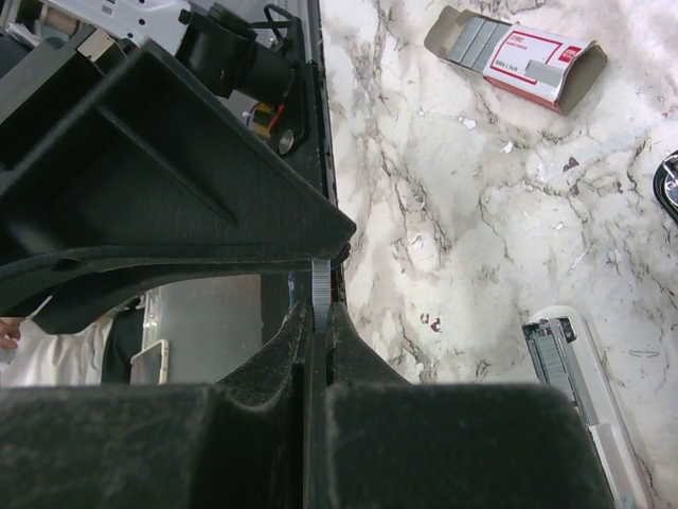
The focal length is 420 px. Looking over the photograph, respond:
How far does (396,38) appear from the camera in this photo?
1.286ft

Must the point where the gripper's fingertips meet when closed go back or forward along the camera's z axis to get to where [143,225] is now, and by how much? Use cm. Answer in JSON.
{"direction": "back", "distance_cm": 3.2}

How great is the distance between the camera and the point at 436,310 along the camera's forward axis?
302mm

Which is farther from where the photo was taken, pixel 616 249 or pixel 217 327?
pixel 217 327

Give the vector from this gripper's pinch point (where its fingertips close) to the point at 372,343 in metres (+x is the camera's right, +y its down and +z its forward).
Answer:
(0.031, 0.052, 0.197)

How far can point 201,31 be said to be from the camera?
16.50 inches

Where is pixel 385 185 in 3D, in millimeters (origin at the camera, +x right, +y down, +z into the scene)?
(38, -64, 368)

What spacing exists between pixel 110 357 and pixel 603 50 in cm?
110.2

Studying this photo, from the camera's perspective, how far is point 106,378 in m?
0.968

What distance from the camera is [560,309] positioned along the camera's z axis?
0.228 metres

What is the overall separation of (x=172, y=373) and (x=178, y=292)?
5.36 inches

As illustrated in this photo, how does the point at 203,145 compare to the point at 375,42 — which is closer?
the point at 203,145

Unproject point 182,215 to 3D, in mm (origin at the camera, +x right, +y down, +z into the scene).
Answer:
(-46, -12, 118)

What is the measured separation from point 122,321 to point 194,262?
104.2 centimetres

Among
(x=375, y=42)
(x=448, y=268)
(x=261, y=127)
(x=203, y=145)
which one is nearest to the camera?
(x=203, y=145)

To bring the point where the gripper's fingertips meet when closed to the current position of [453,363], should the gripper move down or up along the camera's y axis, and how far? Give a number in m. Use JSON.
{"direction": "down", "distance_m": 0.053}

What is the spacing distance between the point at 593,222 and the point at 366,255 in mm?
186

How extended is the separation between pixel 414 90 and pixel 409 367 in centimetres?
23.4

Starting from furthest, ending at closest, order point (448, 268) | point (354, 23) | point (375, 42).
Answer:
point (354, 23) → point (375, 42) → point (448, 268)

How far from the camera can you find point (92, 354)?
102.0 centimetres

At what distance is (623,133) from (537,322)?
0.384 ft

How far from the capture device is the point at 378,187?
374 mm

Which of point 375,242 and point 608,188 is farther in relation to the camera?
point 375,242

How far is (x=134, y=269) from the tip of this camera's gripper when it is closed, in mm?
76

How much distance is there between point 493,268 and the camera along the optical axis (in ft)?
0.900

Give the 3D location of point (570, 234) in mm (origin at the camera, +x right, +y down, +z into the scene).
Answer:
(133, -13, 240)

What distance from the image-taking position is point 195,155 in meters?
0.119
